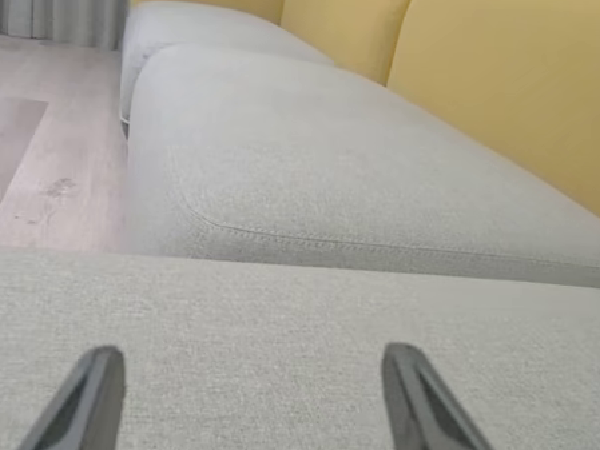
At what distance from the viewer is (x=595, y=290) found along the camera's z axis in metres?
0.52

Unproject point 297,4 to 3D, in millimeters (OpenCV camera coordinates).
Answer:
(-15, -809, 2542)

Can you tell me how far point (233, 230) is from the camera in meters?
0.60

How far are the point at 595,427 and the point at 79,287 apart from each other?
0.26 meters

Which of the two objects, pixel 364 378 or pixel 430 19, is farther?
pixel 430 19

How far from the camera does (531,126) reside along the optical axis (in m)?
1.09

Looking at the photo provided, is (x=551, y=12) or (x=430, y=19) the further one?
(x=430, y=19)

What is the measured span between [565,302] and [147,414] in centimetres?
32.9

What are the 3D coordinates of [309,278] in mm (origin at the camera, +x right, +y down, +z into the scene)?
(6, 35, 425)

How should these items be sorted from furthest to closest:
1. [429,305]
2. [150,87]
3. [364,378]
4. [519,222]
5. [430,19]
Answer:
[430,19], [150,87], [519,222], [429,305], [364,378]

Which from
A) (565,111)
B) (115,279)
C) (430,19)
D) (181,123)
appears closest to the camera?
(115,279)

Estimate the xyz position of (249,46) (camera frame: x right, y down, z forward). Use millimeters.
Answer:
(-130, -445, 1700)

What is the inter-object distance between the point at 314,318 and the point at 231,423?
0.11 m

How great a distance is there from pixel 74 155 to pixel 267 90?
898mm

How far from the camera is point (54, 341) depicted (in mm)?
280

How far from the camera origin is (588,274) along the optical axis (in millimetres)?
695

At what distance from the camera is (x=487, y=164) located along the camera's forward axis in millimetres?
909

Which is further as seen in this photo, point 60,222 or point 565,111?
point 60,222

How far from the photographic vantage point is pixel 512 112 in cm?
114.8

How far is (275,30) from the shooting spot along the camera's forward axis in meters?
2.23

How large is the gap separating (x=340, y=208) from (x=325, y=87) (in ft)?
1.92

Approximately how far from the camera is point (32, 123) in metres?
1.96

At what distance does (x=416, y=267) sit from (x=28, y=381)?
1.491 feet
